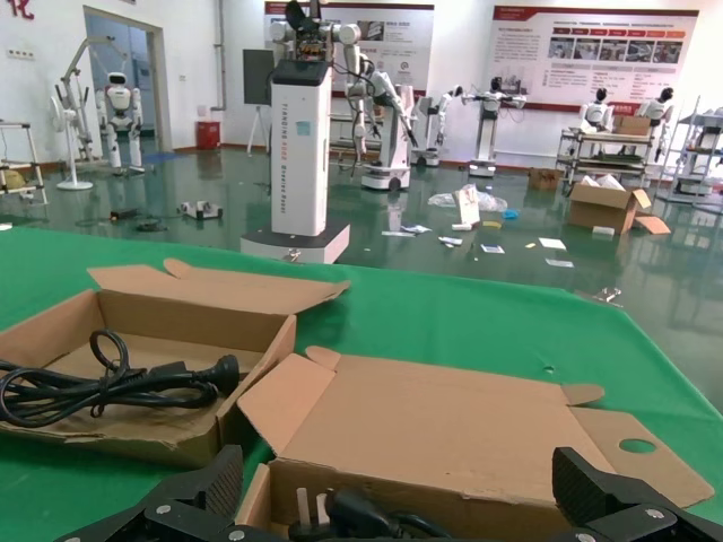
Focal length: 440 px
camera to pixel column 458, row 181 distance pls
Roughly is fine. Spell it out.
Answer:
six hundred thirty-seven centimetres
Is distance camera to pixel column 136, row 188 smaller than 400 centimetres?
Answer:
no
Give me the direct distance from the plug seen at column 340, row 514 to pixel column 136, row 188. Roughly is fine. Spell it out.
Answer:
five hundred fifty-two centimetres
